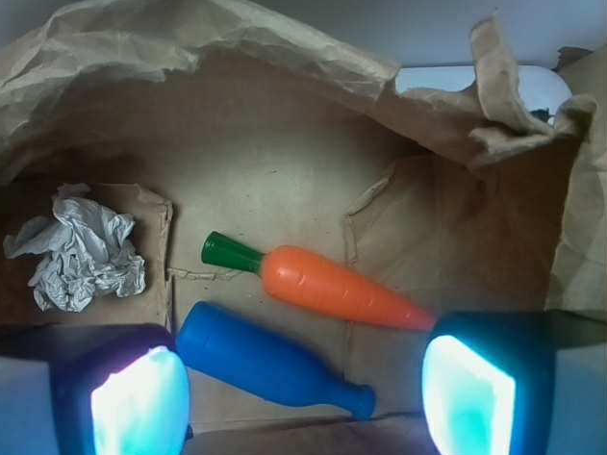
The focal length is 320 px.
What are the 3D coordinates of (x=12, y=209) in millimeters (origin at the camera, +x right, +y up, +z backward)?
(-163, 11, -159)

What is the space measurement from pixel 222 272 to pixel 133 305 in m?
0.055

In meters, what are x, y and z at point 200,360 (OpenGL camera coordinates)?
(-0.051, -0.066, -0.153)

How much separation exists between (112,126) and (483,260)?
204mm

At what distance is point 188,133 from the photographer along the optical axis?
0.164 meters

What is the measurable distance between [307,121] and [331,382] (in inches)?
5.43

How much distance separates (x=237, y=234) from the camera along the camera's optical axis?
178mm

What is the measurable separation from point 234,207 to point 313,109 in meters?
0.067

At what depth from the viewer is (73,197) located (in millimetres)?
135

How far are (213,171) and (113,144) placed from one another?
5.4 centimetres

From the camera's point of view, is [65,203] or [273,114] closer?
[65,203]

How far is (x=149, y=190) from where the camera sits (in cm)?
16.9

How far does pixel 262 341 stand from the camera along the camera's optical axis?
15.9 cm

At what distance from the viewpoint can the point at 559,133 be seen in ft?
0.211

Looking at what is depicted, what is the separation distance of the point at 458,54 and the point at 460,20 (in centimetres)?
2.4

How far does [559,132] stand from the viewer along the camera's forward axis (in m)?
0.064

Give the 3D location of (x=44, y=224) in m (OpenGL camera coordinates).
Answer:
(-0.130, 0.002, -0.146)

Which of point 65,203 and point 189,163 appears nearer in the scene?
point 65,203

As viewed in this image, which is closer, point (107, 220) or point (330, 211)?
point (107, 220)

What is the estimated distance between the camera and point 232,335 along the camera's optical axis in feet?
0.510

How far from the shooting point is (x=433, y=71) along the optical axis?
0.579 ft
